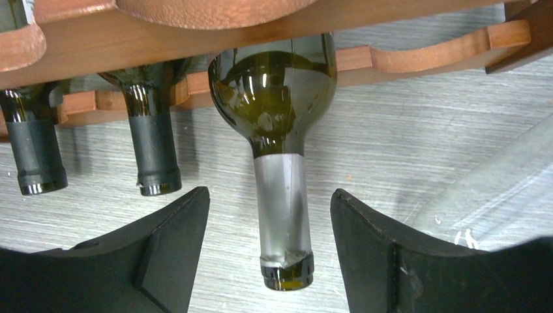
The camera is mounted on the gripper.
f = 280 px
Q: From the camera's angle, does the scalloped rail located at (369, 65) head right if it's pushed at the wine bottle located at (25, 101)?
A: no
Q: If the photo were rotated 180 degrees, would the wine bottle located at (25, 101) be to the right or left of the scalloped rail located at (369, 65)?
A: right
